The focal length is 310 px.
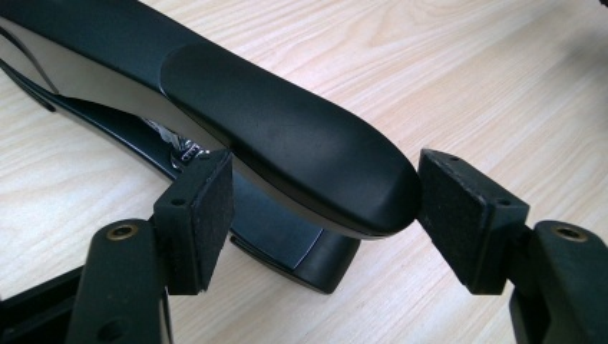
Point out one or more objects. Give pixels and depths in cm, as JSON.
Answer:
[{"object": "stapler", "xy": [287, 144], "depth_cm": 9.6}]

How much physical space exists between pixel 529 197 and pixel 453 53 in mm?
133

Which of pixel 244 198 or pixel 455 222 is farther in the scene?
pixel 244 198

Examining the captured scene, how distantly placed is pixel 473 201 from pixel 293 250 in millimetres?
107

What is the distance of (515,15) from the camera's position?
12.07 inches

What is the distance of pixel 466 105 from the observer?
247mm

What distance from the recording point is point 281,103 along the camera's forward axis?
0.101 metres

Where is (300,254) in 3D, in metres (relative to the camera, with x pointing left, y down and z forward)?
(0.002, 0.044, 0.166)

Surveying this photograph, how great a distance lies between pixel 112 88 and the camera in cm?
11.9

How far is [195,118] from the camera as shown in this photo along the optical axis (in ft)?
0.332

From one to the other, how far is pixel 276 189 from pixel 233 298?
8.9 cm

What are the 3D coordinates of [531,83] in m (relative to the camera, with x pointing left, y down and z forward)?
(-0.200, -0.078, 0.271)

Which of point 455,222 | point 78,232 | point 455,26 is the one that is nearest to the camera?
point 455,222

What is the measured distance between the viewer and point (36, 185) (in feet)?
0.546

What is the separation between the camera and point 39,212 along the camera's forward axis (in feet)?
0.531

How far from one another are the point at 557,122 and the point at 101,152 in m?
0.341

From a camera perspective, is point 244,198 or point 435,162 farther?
point 244,198

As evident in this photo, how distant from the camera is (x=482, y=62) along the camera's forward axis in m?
0.270
